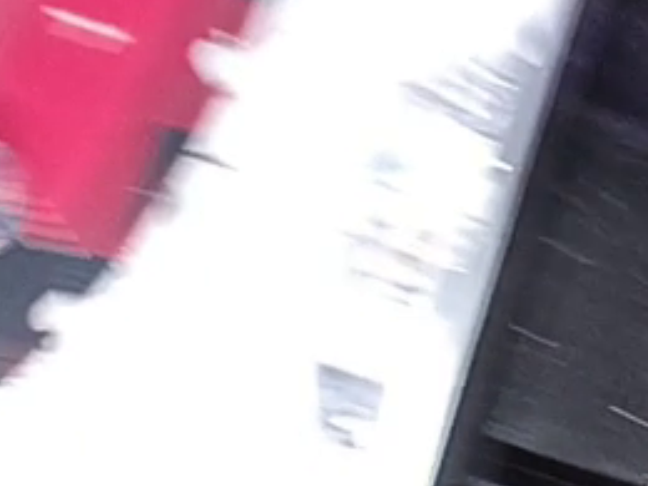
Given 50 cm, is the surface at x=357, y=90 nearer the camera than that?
yes
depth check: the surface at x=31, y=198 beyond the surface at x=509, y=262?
yes
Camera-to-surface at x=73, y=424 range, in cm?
around 28.3 cm
